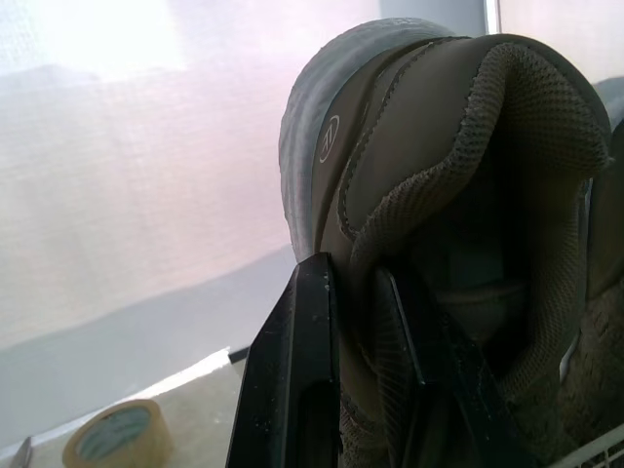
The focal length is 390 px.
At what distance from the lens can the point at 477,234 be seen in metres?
0.09

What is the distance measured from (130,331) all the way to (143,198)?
0.19 m

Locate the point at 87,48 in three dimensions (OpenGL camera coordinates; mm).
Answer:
(-265, 218, -452)

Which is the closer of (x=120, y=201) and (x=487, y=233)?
(x=487, y=233)

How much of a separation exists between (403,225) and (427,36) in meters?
0.08

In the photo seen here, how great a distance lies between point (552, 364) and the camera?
8.5 centimetres

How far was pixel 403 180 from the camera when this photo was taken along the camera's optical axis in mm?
69

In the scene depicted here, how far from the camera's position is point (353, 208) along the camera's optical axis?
8.3 centimetres

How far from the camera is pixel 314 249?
0.11 metres

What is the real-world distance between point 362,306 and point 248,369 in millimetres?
31

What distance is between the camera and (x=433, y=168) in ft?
0.21

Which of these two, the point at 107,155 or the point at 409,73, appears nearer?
the point at 409,73

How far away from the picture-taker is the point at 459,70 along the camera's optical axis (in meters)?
0.07

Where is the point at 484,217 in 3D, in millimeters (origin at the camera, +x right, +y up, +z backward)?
(40, 4, -89)

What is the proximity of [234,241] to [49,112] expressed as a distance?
0.28 metres

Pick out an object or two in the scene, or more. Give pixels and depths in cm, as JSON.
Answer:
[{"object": "tape roll", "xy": [114, 437], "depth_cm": 41.5}]

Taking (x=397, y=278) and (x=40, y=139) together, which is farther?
(x=40, y=139)

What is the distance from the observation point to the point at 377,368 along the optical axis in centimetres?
7.9
